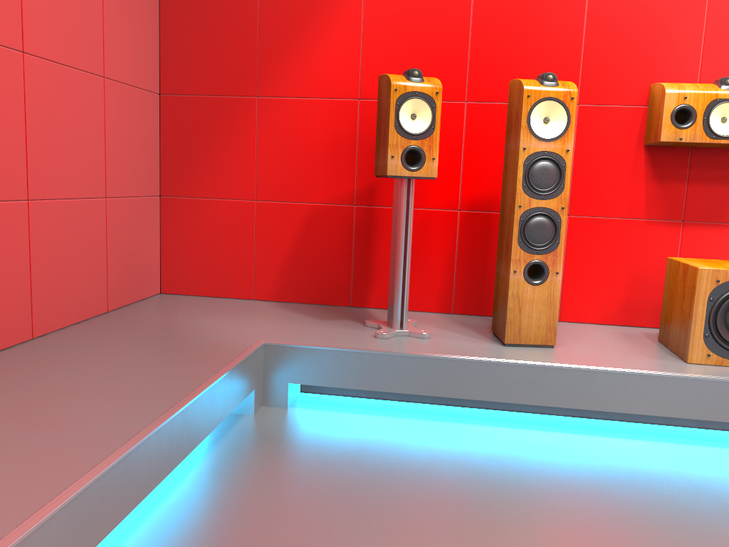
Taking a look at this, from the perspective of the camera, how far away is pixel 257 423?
2.24m

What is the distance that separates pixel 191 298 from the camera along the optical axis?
3.17 meters

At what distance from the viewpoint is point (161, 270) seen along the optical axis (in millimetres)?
3246

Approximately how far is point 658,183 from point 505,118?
0.74m

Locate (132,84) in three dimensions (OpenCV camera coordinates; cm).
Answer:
(-105, -86, 286)

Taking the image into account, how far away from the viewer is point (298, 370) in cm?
237

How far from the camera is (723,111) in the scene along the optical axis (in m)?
2.57

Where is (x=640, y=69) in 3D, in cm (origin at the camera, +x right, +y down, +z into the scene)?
(122, -90, 279)

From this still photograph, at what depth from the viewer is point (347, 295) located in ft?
10.2

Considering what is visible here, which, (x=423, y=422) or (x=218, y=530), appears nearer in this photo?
(x=218, y=530)

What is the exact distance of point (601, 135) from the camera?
285 centimetres

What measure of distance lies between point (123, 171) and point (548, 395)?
204 cm

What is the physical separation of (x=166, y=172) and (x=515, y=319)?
6.11 feet

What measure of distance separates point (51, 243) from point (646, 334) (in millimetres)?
2489

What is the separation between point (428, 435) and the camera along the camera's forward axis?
2201mm

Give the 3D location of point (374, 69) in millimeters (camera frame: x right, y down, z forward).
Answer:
(45, -954, 2954)

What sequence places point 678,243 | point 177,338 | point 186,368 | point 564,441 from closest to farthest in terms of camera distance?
point 186,368
point 564,441
point 177,338
point 678,243

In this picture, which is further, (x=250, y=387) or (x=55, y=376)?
(x=250, y=387)

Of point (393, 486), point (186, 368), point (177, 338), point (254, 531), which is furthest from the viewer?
point (177, 338)

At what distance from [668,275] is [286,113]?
186cm

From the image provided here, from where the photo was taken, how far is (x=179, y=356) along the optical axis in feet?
7.06

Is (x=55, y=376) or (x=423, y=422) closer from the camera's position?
(x=55, y=376)

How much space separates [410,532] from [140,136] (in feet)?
7.29
